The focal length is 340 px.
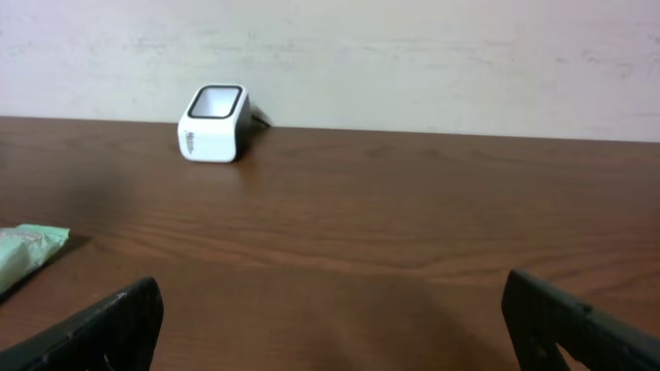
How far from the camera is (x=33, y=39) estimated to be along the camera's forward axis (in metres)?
0.57

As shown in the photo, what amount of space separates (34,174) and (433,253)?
54.4cm

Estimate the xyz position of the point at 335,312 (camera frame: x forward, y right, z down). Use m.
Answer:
(0.274, 0.007, 0.106)

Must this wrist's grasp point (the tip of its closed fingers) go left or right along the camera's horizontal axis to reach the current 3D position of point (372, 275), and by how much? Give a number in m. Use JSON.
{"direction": "right", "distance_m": 0.042}

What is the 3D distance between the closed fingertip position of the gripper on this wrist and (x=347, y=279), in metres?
0.22

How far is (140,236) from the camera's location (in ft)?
1.17

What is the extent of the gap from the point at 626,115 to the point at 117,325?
0.70 meters

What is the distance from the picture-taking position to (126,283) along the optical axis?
302 mm

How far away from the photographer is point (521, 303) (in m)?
0.09

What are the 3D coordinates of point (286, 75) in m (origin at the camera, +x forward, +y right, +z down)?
(0.555, -0.068, -0.180)

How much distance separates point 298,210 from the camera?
39.2 cm

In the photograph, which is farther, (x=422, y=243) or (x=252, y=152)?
(x=252, y=152)

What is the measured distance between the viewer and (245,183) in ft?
1.46

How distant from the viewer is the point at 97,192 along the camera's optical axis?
432mm

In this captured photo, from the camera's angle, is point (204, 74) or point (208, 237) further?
point (204, 74)

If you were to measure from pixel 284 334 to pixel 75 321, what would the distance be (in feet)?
0.68

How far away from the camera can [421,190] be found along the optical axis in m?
0.42

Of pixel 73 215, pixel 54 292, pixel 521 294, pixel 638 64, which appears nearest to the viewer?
pixel 521 294

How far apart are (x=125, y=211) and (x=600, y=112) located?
704 mm

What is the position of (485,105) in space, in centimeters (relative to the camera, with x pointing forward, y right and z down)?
(54.3, 25.8, -12.8)

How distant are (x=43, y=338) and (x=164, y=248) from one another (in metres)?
0.30

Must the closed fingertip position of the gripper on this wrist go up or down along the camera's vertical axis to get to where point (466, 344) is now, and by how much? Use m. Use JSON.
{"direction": "down", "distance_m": 0.085}

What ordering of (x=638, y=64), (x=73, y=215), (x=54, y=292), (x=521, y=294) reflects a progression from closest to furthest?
(x=521, y=294) < (x=54, y=292) < (x=73, y=215) < (x=638, y=64)

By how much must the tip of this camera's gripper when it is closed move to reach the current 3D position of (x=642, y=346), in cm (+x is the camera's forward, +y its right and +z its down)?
(-3.6, 5.5, -0.6)

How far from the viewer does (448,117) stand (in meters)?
0.56

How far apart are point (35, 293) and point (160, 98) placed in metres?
0.40

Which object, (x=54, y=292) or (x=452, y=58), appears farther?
(x=452, y=58)
